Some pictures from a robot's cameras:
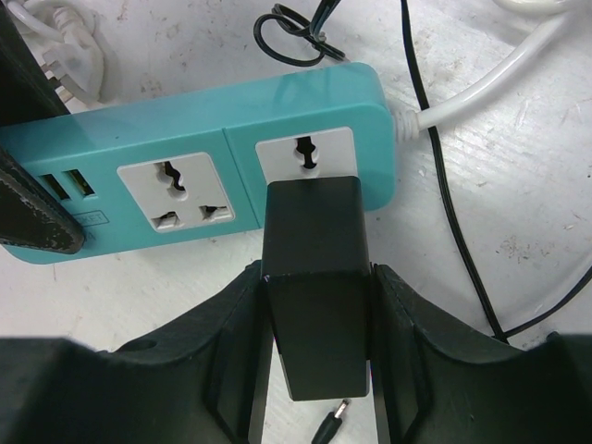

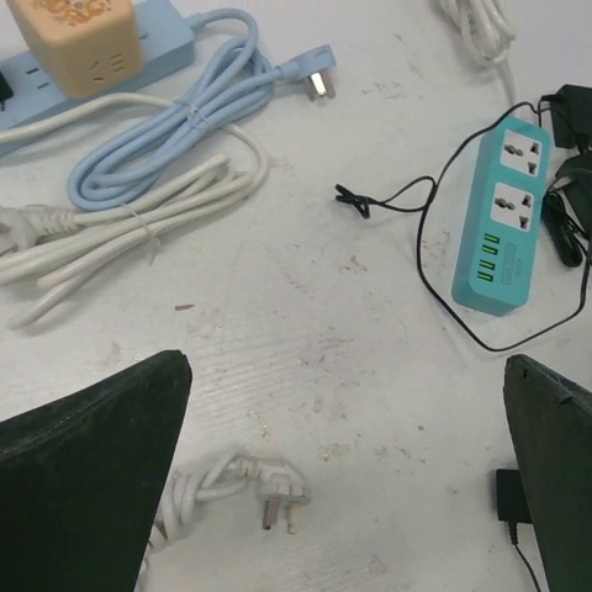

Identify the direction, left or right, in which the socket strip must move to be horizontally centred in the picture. Left.
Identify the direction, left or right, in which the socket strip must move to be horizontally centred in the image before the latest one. Right.
